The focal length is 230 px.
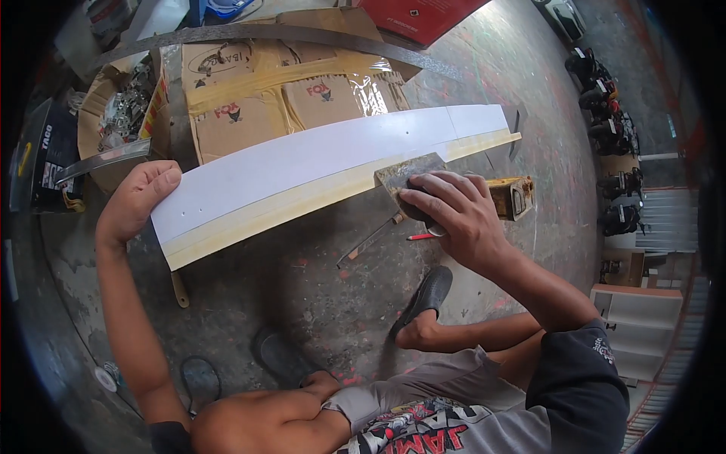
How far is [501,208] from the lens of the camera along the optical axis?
56.2 cm

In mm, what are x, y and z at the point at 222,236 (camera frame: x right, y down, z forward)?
(-155, 17, 228)

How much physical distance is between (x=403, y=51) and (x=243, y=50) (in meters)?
0.281

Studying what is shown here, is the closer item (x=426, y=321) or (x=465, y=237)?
(x=465, y=237)

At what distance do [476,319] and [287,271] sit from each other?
796 mm

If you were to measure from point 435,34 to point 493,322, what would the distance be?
72.6 cm

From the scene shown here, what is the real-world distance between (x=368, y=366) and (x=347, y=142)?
0.637 meters

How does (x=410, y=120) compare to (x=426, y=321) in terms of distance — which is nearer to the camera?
(x=410, y=120)

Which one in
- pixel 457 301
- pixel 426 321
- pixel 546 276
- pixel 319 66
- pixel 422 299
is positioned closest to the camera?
pixel 546 276

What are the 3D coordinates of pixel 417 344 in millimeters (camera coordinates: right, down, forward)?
(154, 338, 559)

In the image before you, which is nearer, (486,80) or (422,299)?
(422,299)

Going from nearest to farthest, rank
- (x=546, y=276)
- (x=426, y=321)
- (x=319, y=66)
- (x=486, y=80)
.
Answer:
1. (x=546, y=276)
2. (x=319, y=66)
3. (x=426, y=321)
4. (x=486, y=80)

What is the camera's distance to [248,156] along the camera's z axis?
24.7 centimetres

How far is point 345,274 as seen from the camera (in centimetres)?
59.3

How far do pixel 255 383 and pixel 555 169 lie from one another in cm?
215.1

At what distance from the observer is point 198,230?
8.54 inches

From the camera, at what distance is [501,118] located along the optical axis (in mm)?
451

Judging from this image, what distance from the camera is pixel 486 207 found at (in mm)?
257

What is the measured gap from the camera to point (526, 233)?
1023mm

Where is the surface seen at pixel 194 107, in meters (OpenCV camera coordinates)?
(-0.214, -0.146, 0.216)

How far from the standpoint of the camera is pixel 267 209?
0.254 m

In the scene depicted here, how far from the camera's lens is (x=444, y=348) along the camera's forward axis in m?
0.475

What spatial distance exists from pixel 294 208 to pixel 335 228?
322mm
